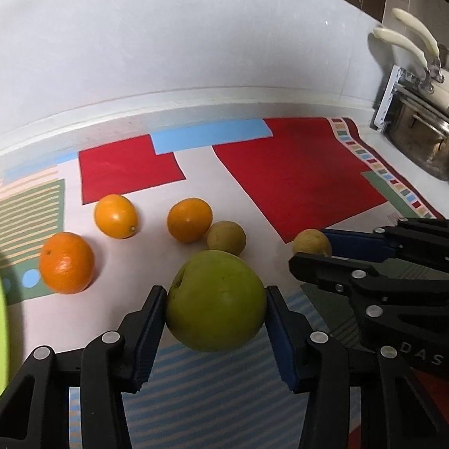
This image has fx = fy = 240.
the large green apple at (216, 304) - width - 4.3cm
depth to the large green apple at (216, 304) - 9.2cm
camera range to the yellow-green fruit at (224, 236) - 16.7cm
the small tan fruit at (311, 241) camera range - 14.5cm
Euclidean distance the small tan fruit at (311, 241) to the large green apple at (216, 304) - 8.3cm
